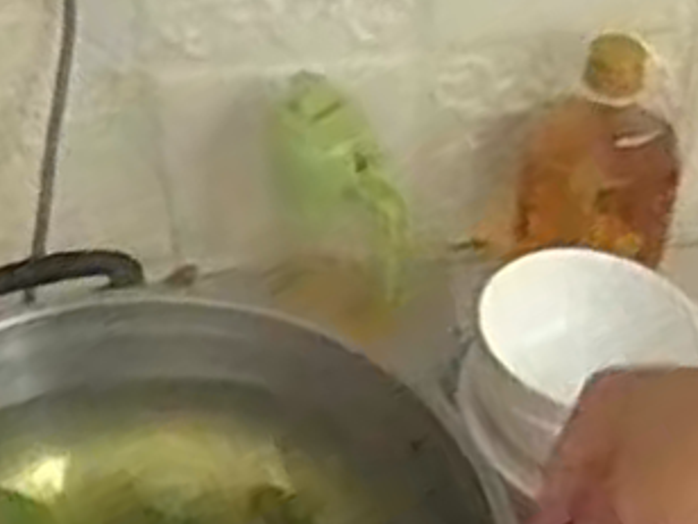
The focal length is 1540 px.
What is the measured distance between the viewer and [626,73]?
0.956m

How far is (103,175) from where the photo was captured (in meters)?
1.007

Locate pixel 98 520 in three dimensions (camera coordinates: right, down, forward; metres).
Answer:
(-0.122, 0.125, 0.760)

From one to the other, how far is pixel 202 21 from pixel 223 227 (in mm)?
184

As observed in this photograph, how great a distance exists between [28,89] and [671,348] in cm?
42.3

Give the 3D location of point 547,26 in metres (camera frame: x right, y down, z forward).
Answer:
(0.127, -0.151, 0.989)

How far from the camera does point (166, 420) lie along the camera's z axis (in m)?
0.767

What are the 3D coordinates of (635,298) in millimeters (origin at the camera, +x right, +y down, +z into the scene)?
(164, 20, 901)

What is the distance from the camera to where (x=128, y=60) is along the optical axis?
3.109 ft

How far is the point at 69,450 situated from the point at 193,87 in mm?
299

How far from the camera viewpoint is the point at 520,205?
3.394 ft

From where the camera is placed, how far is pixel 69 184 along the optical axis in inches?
39.64

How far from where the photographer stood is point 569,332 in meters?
0.867

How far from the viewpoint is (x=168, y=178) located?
3.393 ft

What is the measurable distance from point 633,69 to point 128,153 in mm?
327

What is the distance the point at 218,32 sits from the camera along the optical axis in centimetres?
95.5
